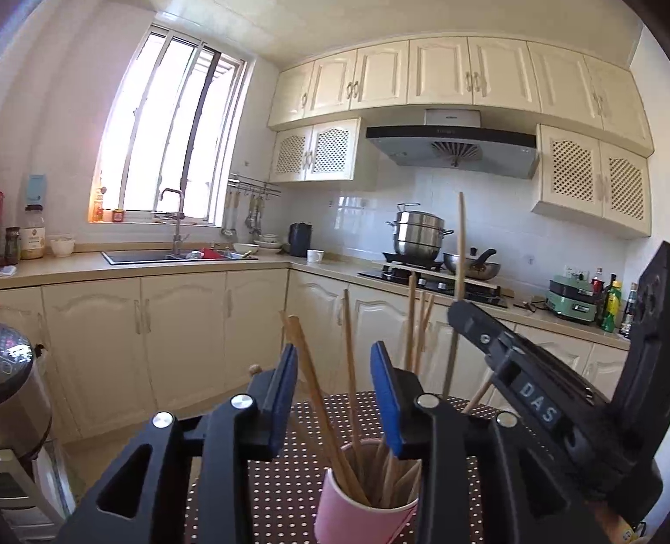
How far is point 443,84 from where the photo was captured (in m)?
1.164

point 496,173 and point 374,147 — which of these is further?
point 374,147

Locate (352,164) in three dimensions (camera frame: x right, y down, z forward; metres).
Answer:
(0.109, -0.676, 1.595)

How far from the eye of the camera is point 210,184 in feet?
5.570

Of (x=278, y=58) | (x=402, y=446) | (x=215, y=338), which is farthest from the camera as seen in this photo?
(x=278, y=58)

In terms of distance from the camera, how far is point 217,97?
60.91 inches

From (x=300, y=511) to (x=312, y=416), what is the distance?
198 millimetres

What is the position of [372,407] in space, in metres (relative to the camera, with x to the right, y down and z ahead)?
(0.071, 0.253, 0.451)

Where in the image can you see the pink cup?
[363,510]

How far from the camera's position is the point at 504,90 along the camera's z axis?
985 mm

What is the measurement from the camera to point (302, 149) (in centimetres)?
181.0

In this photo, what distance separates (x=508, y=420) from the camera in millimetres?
59

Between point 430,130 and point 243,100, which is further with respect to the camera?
point 243,100

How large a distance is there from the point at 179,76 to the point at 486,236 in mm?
2261

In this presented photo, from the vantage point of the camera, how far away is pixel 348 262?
183.7cm

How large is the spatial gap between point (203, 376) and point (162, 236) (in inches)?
34.03

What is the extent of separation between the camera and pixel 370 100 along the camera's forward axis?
140.8 cm

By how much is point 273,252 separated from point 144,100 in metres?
1.412
